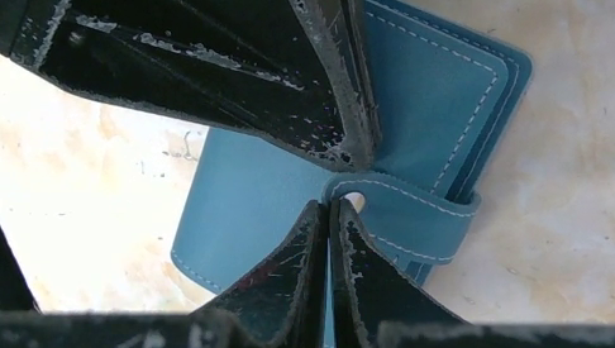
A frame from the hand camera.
(1) Determine whether the surface at (561, 82) is located at a distance greater than 0.1 metres from the camera.
A) No
B) Yes
Solution: B
(2) Looking from the camera, how much further away is the surface at (610, 147) than the surface at (27, 5)?
A) 0.03 metres
B) 0.02 metres
C) 0.06 metres
Solution: C
(3) Tell which is farther away: the surface at (125, 309) or the surface at (606, 286).
A) the surface at (606, 286)
B) the surface at (125, 309)
Solution: B
(4) Give me the direct distance from the surface at (610, 147) to the surface at (125, 309).
A) 0.18 metres
B) 0.06 metres
C) 0.09 metres
D) 0.13 metres
Solution: A
(5) In the actual world, the surface at (547, 148) is how far from the surface at (476, 281)?
A) 0.05 metres
B) 0.07 metres
Solution: A
(6) what is distance of the surface at (547, 148) to the camera
A) 0.15 metres
B) 0.23 metres
Solution: A
(7) What's the depth to the surface at (476, 281)?
A) 0.34 metres
B) 0.65 metres
C) 0.09 metres
D) 0.18 metres
Solution: D
